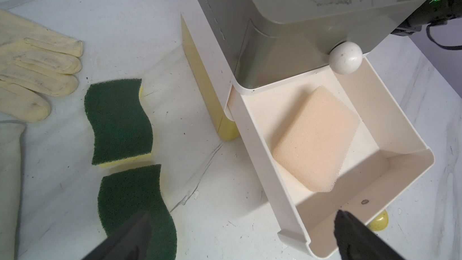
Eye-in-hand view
Please estimate the real-world length of the sponge at (310, 150), taking its longest visible dimension. In millimeters, please. Tell me briefly.
The longest visible dimension of the sponge at (310, 150) is 114 mm.

Any idea how wide the sponge at (310, 150) is, in millimeters? Tell me briefly.
A gripper closing on the sponge at (310, 150) needs an opening of about 74 mm.

What distance is the yellow knob from the camera at, in millimeters? Tell me briefly.
From the viewpoint of this photo, the yellow knob is 203 mm away.

What's the z-distance of the sponge at (310, 150) from the camera, in millimeters? Tell me briefly.
From the lens, the sponge at (310, 150) is about 223 mm away.

